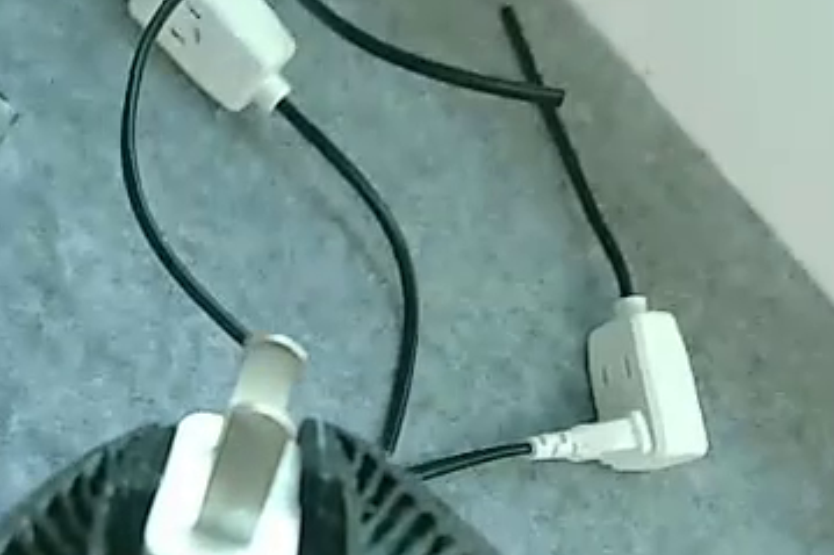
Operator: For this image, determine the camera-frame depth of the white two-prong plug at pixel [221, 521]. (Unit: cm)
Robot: 10.9 centimeters
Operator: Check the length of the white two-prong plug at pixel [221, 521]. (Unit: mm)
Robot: 23 millimeters
